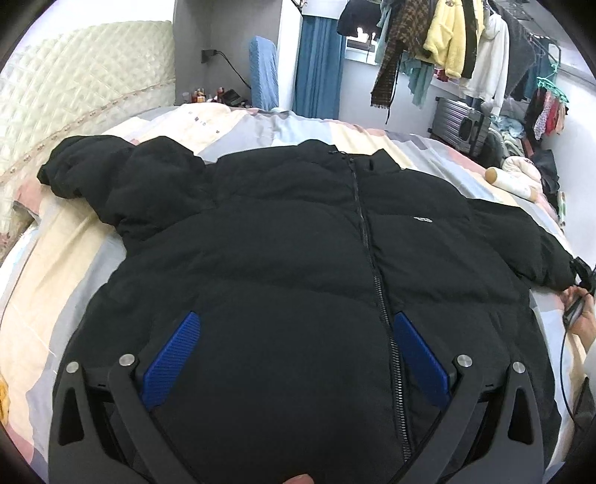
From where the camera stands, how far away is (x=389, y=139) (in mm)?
657

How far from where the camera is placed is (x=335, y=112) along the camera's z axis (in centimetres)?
181.1

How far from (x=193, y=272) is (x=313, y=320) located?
11.4 centimetres

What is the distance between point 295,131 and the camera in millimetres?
583

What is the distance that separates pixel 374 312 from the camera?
18.0 centimetres

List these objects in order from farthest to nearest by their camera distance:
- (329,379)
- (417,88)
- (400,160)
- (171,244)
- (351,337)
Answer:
(417,88), (400,160), (171,244), (351,337), (329,379)

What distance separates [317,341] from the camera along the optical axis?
6.09 inches

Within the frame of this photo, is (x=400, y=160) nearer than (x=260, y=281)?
No

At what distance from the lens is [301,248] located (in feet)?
0.753

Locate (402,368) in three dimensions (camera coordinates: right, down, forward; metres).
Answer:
(0.082, 0.093, 0.142)

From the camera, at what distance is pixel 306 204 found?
0.990ft

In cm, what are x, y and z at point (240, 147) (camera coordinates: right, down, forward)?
(-12.6, -22.5, 48.3)

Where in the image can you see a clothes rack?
(525, 26)

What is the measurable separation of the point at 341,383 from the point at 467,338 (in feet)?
0.446

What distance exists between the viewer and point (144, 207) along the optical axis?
22.5cm

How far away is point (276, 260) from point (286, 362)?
3.85 inches

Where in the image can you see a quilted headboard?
(75, 82)

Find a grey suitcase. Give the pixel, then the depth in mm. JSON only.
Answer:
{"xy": [462, 127], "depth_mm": 1272}

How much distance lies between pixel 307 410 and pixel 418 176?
41.5 cm

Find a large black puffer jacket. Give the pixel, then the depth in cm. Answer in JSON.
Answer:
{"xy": [298, 242], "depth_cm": 23.6}

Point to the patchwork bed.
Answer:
(56, 238)

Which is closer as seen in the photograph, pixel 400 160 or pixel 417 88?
pixel 400 160
